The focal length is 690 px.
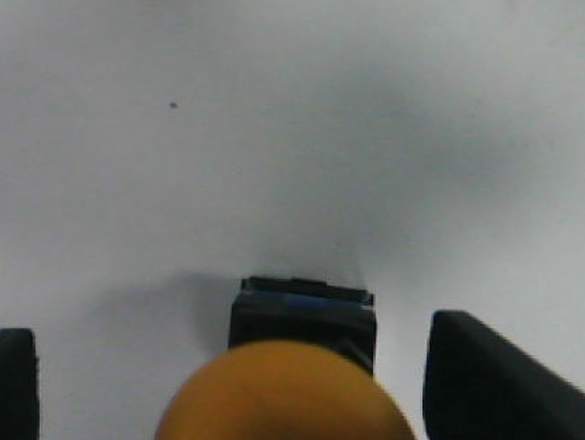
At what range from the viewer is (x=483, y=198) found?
6.77 inches

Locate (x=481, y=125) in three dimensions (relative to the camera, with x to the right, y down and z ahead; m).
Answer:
(0.046, -0.023, 0.171)

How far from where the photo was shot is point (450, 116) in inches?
6.75

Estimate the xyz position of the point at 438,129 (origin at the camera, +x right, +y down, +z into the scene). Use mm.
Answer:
(36, -22, 172)

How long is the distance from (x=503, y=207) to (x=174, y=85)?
0.285ft

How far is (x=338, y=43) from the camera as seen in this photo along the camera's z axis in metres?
0.172

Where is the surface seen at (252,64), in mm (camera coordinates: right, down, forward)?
(-10, -39, 174)

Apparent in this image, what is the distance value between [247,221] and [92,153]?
44 millimetres

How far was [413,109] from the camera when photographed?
17.2 centimetres

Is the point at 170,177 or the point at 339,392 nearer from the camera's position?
the point at 339,392

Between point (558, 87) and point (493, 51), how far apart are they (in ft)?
0.056

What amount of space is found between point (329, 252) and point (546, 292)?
0.052 meters

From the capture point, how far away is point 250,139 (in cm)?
17.5

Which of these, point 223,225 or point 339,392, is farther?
point 223,225

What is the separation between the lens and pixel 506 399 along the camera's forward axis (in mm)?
96

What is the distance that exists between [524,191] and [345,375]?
0.089 meters

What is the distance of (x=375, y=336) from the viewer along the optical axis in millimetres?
141

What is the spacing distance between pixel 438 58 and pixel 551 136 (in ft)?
0.106

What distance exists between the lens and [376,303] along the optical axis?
0.574 ft

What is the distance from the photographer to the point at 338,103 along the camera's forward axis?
0.173m

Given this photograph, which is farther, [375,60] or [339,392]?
[375,60]
